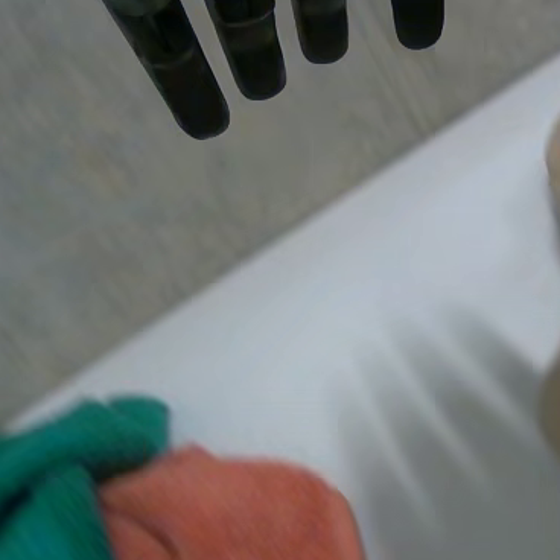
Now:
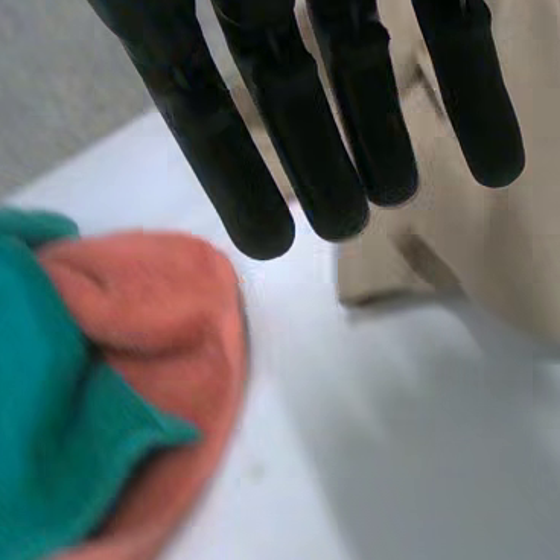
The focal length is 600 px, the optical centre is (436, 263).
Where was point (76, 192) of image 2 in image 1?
[173, 356]
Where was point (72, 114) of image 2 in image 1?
[175, 264]
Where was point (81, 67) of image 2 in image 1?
[186, 215]
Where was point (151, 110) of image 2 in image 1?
[255, 254]
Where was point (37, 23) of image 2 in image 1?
[145, 175]
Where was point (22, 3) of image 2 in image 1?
[132, 157]
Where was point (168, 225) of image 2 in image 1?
[268, 424]
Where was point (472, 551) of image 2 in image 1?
out of view
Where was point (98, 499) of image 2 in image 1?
out of view
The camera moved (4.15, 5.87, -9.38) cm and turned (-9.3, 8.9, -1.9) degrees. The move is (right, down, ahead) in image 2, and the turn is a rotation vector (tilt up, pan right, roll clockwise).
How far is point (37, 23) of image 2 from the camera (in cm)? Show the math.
Match in image 1: (145, 175)
Lens distortion: too large to triangulate
Depth ≈ 60.8 cm
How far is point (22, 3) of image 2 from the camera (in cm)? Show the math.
Match in image 1: (132, 157)
Lens distortion: too large to triangulate
Depth ≈ 59.6 cm
